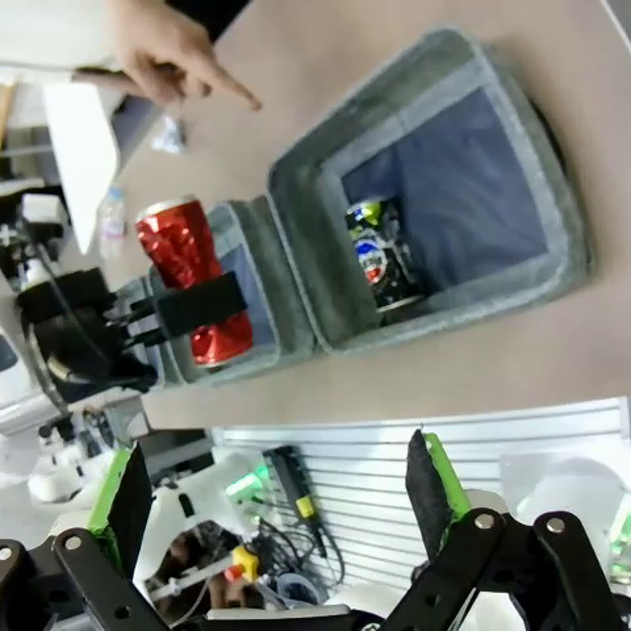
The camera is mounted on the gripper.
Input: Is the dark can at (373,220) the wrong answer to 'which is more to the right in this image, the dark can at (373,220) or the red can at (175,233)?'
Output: no
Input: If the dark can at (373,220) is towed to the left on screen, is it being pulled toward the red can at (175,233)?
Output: yes
